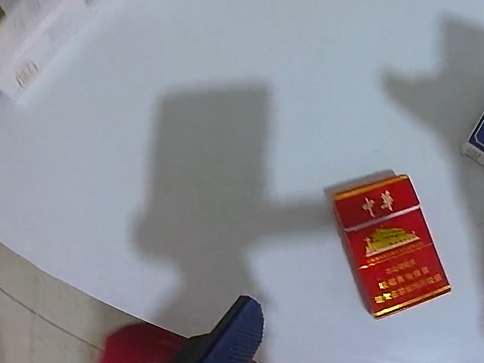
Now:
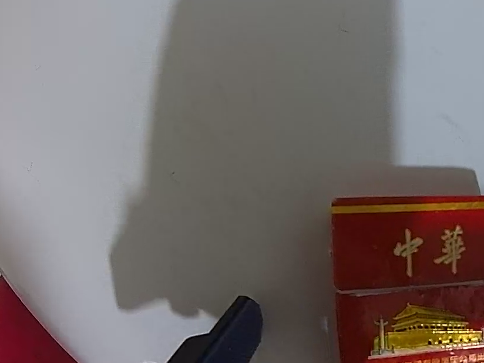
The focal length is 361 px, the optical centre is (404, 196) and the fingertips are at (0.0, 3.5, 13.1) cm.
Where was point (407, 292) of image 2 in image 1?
[373, 224]
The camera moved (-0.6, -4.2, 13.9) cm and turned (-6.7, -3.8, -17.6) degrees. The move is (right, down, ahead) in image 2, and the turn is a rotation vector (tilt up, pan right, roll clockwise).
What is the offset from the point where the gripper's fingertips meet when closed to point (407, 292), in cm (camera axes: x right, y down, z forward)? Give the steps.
Same point in image 1: (373, 224)
Lens distortion: small
Corrected for the turn = (373, 224) rotated by (6.7, 3.8, 17.6) degrees = (396, 175)
Disparity in y = 175 - 292 = -117 px
Pixels from centre = 175 - 196 = -21 px
Depth = (focal length * move down - pixels from centre * move ahead) / disparity = (361 * (-4.2) - (-21) * 13.9) / (-117) = (-1516.2 - (-291.9)) / (-117) = -1224.3 / (-117) = 10.5 cm
Right of the camera = (x - centre x) * depth / focal length = (407 - 404) * 10.5 / 361 = 0.1 cm
Down from the camera = (y - centre y) * depth / focal length = (292 - 196) * 10.5 / 361 = 2.8 cm
From the fingertips = (right, down, depth) - fingertips = (0.1, 2.8, 10.5) - (0.0, 3.5, 13.1) = (0.1, -0.7, -2.6) cm
If I closed now, would that point be between the fingertips? maybe
